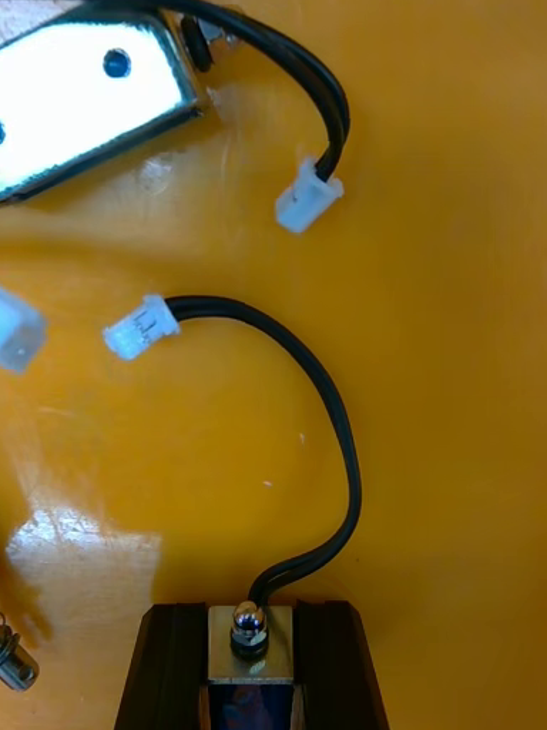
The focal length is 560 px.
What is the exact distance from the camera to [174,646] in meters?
0.088

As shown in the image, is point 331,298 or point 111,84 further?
point 331,298

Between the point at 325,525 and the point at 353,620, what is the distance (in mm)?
16

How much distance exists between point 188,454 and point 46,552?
0.032m

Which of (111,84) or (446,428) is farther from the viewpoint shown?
(446,428)

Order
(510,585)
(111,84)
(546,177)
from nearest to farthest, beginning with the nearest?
(111,84) < (546,177) < (510,585)

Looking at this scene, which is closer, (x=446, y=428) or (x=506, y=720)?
(x=446, y=428)

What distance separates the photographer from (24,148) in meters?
0.059

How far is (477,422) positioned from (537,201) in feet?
0.113

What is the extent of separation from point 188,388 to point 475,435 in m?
0.047

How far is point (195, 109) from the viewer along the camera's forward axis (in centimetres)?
6.4

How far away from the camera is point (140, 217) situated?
76 mm

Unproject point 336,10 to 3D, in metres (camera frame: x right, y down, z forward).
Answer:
(0.008, -0.044, 0.069)

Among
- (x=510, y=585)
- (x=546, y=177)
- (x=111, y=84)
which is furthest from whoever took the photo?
(x=510, y=585)

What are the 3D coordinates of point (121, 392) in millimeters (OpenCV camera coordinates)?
(-23, 4, 85)

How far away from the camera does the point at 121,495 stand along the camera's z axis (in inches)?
3.62

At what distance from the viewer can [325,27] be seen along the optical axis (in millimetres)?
69

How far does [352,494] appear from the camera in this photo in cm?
9.3

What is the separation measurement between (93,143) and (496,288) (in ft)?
0.193

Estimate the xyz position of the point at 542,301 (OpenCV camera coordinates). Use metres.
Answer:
(0.040, -0.009, 0.084)

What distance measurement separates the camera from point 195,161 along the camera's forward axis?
7.4 cm

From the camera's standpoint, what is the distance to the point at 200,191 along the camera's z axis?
0.076 metres

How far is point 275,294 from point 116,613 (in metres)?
0.065
